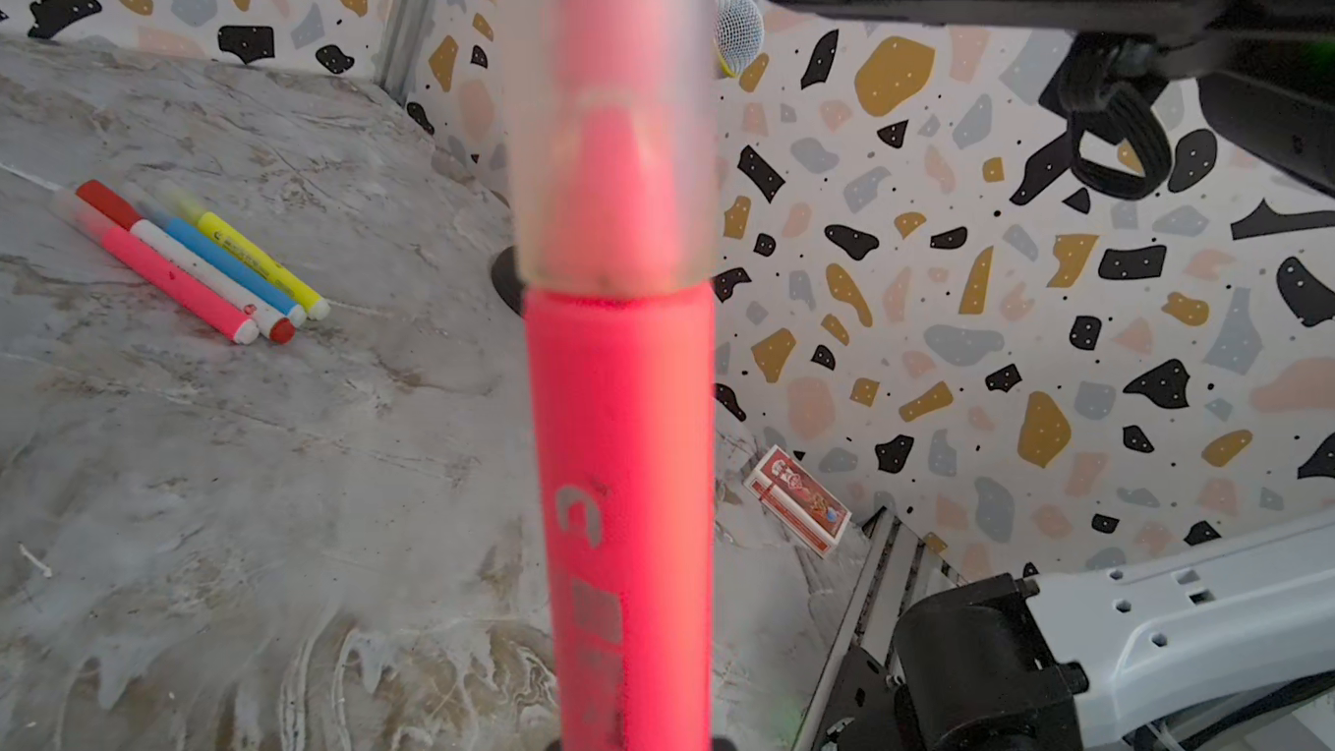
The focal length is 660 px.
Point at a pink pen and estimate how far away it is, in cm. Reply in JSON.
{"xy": [206, 306], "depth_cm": 38.7}
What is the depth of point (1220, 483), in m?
0.55
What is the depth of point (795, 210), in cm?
64.5
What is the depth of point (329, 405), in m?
0.40
